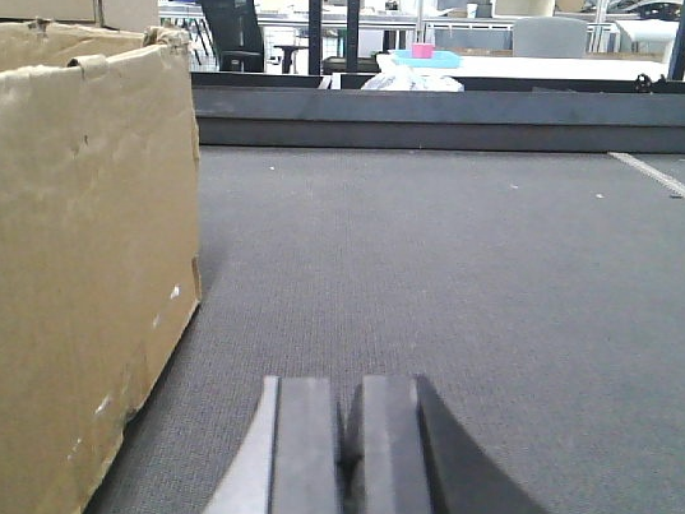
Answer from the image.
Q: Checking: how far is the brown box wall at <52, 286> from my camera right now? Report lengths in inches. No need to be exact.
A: 10 in
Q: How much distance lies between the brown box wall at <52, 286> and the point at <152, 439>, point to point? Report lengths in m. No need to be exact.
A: 0.13 m
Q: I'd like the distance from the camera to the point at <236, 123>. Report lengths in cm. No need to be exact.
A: 91 cm
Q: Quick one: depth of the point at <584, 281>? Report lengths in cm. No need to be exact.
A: 53 cm
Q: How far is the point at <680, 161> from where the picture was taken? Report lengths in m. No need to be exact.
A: 0.89 m
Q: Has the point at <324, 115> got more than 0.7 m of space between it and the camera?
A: yes
